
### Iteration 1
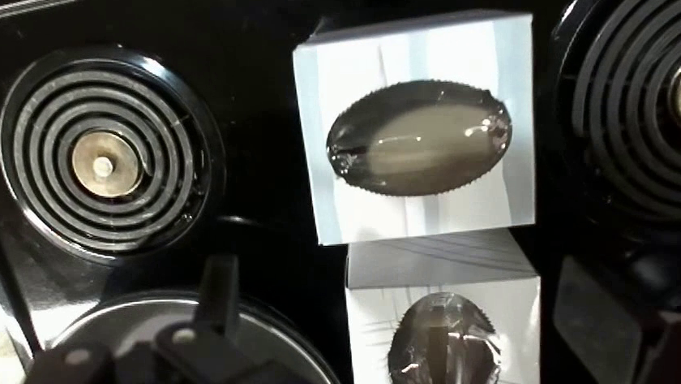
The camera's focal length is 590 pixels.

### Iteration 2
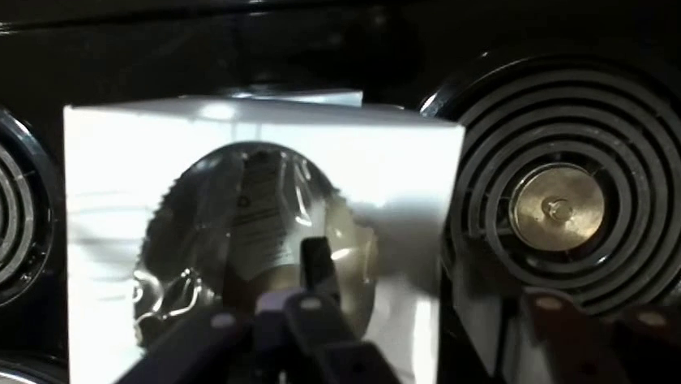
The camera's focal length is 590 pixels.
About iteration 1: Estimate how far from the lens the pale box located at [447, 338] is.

~14.2 inches.

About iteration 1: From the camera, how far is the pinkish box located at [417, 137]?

~12.8 inches.

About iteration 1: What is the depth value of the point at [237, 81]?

~17.5 inches.

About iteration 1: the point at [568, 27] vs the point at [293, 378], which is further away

The point at [568, 27].

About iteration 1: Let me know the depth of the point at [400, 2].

~16.7 inches.

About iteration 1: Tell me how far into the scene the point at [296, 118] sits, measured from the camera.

~17.9 inches.

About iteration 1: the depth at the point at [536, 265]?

~19.2 inches.

